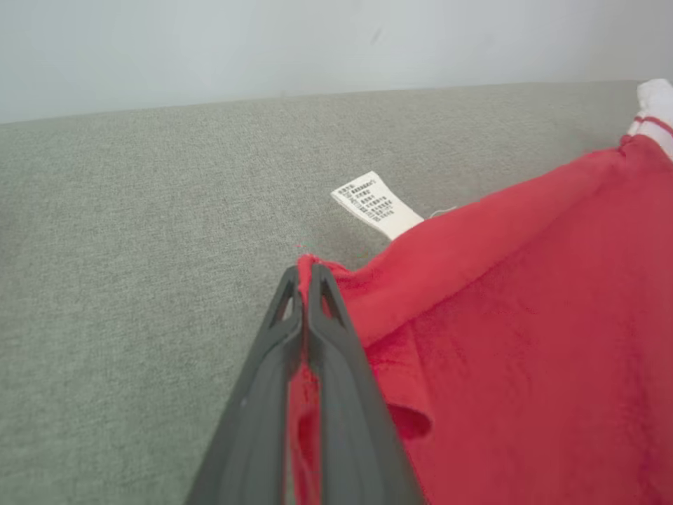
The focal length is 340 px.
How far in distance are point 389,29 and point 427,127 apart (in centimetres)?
23.9

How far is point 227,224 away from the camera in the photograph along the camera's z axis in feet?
0.585

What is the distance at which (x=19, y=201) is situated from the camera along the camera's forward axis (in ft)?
0.555

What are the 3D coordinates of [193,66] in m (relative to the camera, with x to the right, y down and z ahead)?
(-0.164, -0.215, 0.381)

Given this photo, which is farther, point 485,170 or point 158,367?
point 485,170

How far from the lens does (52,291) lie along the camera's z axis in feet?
0.449

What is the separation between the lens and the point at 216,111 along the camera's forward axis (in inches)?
10.65

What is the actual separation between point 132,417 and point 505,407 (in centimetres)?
14.6

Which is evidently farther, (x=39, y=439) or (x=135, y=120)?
(x=135, y=120)

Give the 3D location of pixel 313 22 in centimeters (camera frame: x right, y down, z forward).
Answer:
(-2.7, -27.0, 40.1)

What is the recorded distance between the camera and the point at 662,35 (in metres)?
0.623

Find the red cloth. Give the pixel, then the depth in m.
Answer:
[483,315], 0.171 m

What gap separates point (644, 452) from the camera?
0.458 feet

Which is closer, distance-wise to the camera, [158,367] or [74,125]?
[158,367]

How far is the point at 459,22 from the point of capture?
0.473 metres

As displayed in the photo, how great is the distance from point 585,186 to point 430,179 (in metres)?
0.103

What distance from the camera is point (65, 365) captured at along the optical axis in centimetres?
11.8

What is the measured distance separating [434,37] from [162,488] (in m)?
0.557
